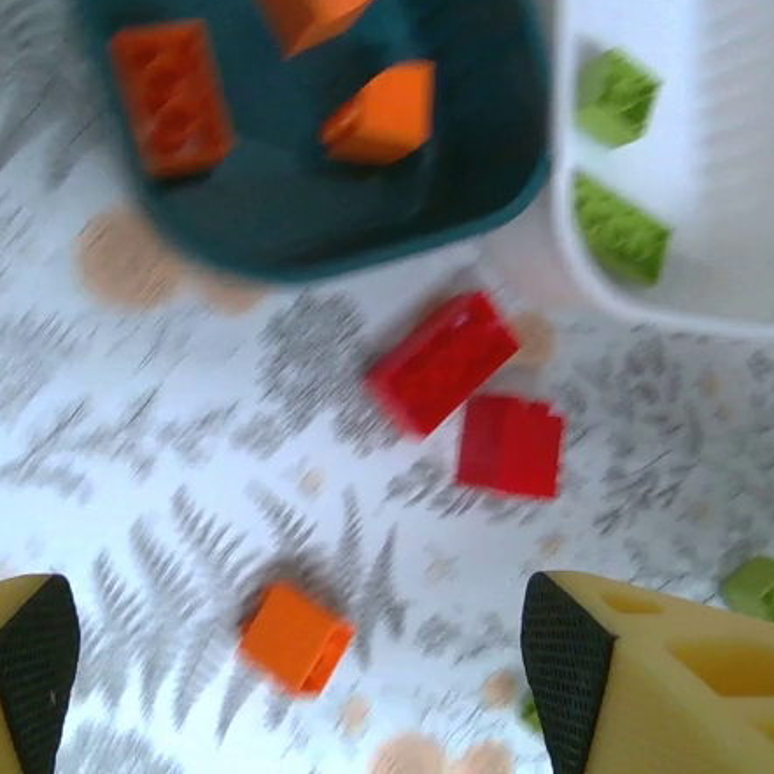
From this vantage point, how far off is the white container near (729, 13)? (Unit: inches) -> About 13.8 in.
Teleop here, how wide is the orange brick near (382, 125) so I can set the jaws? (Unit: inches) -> About 1.3 in.
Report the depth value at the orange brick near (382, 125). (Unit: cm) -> About 26.4 cm.
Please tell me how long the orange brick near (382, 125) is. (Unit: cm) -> About 4.8 cm.
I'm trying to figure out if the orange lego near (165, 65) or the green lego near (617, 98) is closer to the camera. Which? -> The orange lego.
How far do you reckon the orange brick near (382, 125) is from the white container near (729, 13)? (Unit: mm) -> About 229 mm.
